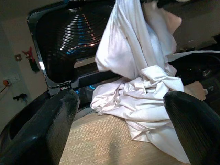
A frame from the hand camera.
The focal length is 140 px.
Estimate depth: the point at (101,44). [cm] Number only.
27.7
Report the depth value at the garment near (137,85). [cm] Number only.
26.9
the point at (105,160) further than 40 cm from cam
No.
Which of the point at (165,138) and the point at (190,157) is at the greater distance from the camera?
point at (165,138)
